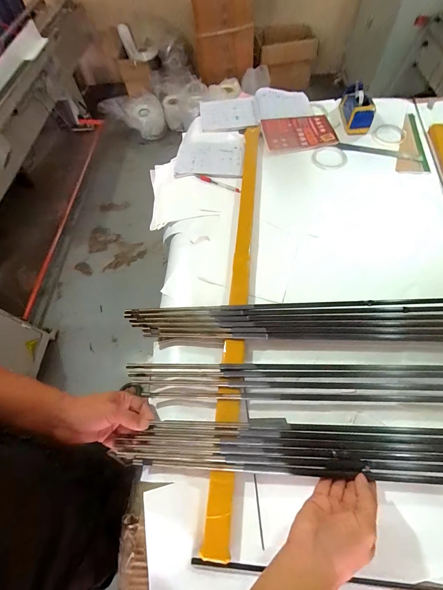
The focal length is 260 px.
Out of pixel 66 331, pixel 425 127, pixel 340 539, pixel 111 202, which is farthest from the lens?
pixel 111 202

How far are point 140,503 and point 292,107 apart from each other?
1034 millimetres

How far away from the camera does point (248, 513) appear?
0.394 meters

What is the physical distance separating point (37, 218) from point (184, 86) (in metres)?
1.298

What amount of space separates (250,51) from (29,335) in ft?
7.285

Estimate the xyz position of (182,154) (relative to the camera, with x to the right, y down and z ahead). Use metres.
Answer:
(-0.112, -0.404, 0.759)

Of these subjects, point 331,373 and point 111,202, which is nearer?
point 331,373

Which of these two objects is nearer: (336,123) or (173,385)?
(173,385)

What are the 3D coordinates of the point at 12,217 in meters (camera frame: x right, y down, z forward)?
(-1.300, -0.484, 1.650)

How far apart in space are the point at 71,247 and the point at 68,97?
3.329 feet

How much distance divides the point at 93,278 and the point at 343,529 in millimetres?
1730

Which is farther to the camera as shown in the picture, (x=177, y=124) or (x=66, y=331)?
(x=177, y=124)

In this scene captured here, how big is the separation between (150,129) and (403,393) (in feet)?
7.439

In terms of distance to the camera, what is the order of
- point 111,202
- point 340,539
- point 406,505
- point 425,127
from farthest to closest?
point 111,202 > point 425,127 > point 406,505 > point 340,539

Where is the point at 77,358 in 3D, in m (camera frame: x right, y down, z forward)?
(-0.801, 0.354, 1.470)

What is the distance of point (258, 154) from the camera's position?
75.1 centimetres

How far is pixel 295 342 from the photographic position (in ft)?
1.642

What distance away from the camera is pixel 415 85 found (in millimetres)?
1578

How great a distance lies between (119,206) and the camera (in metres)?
1.954

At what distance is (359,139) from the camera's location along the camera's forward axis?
73.8cm

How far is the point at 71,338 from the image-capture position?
4.946 ft

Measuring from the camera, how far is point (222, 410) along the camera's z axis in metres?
0.463

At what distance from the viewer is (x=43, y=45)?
1.233m
